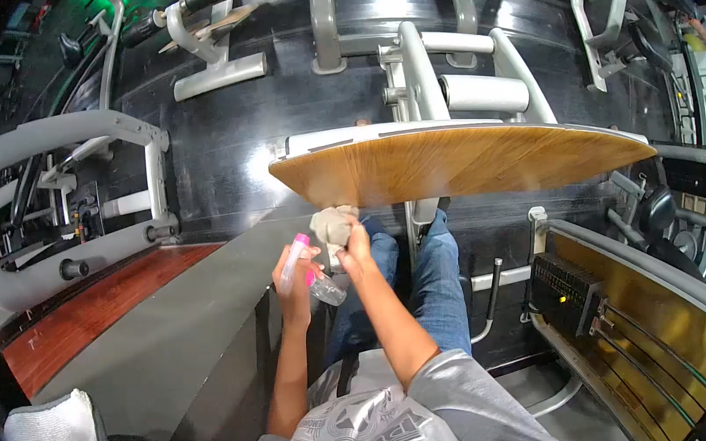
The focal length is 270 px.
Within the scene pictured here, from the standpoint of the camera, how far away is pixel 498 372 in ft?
4.035

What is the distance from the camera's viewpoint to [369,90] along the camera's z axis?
110.1cm

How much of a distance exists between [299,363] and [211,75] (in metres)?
1.223

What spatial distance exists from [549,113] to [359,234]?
0.396m

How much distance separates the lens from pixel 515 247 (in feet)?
3.859

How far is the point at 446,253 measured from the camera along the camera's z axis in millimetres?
725

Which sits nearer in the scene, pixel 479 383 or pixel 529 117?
pixel 479 383

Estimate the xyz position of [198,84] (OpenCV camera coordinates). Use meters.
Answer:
(-0.725, -0.640, 0.991)

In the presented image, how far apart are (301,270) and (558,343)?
1.360m

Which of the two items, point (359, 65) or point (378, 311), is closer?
point (378, 311)

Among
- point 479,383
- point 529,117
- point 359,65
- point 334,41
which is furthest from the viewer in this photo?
point 359,65

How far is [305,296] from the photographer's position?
36.3cm

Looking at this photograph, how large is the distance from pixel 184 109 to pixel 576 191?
206.7 cm

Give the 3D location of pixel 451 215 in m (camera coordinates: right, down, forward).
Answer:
(0.450, -0.023, 1.172)

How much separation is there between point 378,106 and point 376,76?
0.138m

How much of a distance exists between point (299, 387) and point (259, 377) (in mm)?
76

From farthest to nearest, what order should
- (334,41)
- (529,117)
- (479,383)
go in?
1. (334,41)
2. (529,117)
3. (479,383)

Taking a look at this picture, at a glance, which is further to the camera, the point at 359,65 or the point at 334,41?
the point at 359,65

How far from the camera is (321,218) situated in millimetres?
489

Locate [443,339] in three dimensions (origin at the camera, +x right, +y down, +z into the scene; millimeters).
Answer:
(177, 233, 472)

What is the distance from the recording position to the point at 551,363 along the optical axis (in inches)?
38.30

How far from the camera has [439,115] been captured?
326 millimetres

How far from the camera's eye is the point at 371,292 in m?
0.431
